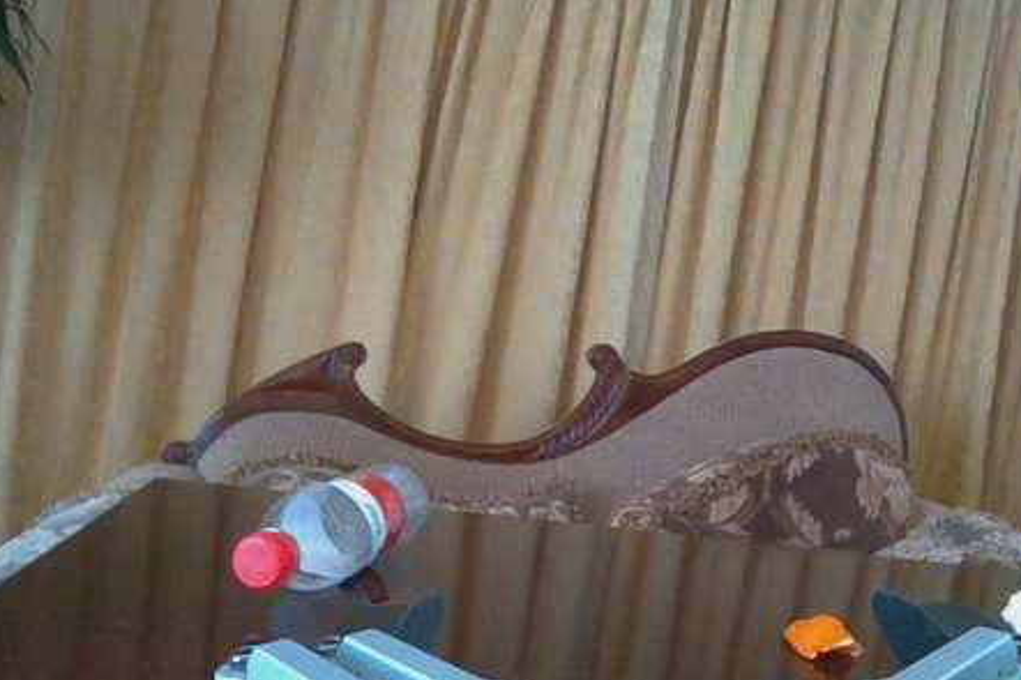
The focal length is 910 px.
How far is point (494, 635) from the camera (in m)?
0.55
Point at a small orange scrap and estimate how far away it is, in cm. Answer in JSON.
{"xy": [812, 637], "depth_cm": 60.5}
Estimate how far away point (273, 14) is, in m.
2.34
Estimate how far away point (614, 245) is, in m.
2.58
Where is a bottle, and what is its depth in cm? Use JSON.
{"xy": [342, 524], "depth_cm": 58.6}
